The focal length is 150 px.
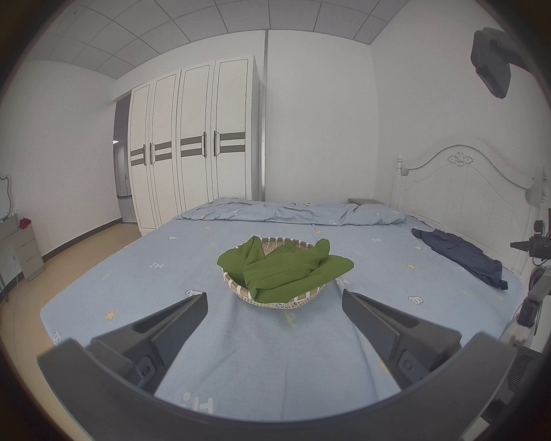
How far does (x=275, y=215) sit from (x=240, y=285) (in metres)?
0.65

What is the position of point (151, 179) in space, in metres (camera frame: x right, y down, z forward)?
(-1.410, -0.470, 1.369)

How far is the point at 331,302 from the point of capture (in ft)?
1.06

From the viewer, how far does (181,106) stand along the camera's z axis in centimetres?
112.8

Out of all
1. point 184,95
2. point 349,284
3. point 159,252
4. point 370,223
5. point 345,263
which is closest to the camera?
point 345,263

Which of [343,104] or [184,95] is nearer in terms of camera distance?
[184,95]

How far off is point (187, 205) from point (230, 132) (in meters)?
0.87

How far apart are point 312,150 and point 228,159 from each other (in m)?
1.05

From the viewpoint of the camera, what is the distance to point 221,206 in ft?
3.48

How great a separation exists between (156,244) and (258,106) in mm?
1768

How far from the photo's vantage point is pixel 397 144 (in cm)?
125.8

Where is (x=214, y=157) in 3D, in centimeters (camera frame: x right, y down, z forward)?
(-58.1, -61.0, 130.2)

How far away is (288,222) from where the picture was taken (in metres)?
0.89

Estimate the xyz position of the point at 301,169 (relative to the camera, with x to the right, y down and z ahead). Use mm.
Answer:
(337, -646, 1813)

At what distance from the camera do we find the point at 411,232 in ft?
2.43

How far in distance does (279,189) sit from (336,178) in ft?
2.50

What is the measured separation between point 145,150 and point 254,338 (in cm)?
205.0

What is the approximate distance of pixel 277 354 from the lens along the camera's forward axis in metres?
0.21

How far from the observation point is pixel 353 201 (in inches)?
67.82

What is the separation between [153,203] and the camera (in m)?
1.46

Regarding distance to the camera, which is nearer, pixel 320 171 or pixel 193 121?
pixel 193 121

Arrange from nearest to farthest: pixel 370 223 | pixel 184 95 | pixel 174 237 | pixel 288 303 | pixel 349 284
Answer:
pixel 288 303 < pixel 349 284 < pixel 174 237 < pixel 370 223 < pixel 184 95

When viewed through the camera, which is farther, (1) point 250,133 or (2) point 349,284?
(1) point 250,133
